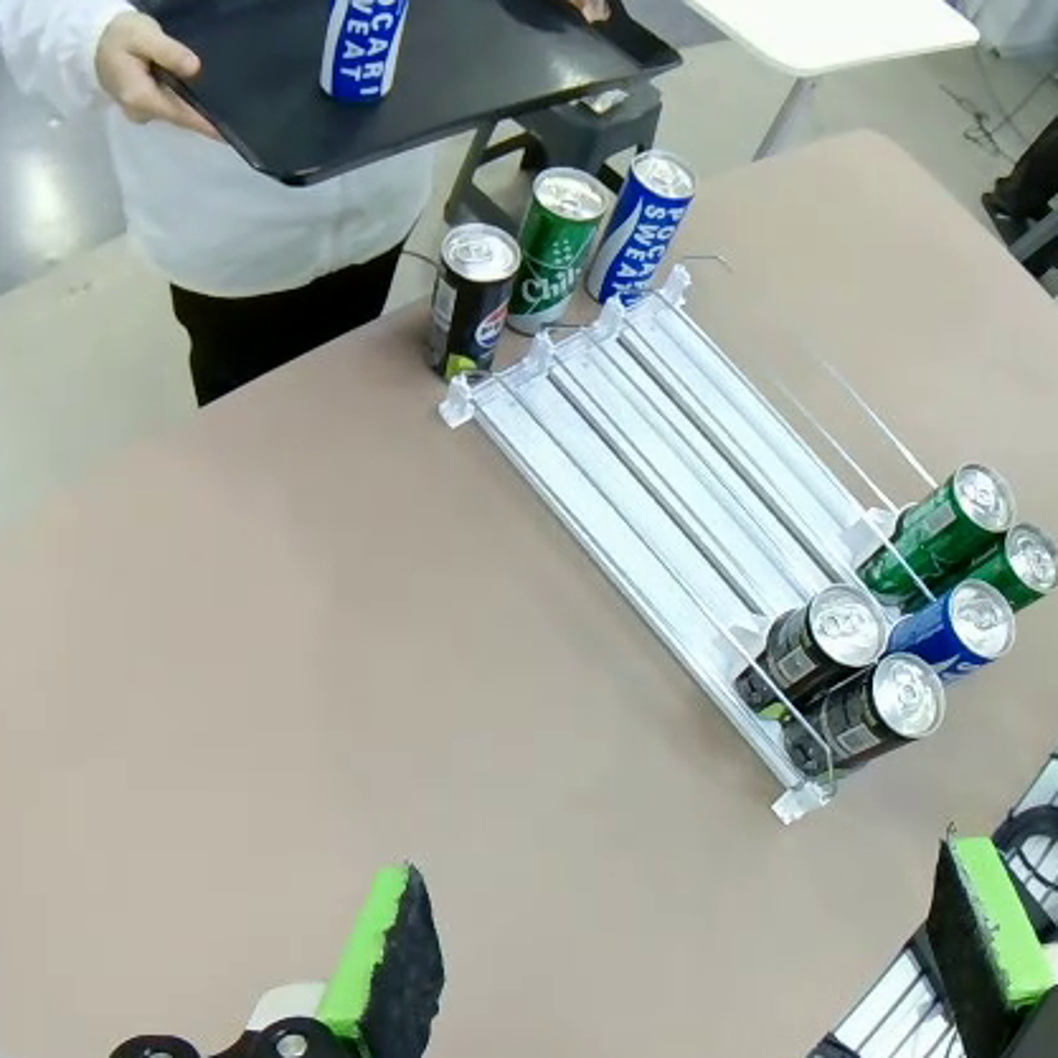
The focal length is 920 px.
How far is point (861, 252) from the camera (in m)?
0.854
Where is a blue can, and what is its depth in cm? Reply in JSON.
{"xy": [960, 633], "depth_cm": 52.7}
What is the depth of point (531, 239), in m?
0.601
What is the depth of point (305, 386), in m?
0.616
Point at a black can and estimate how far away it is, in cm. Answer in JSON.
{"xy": [475, 252], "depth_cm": 56.5}
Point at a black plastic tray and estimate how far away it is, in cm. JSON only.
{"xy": [480, 62], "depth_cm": 61.4}
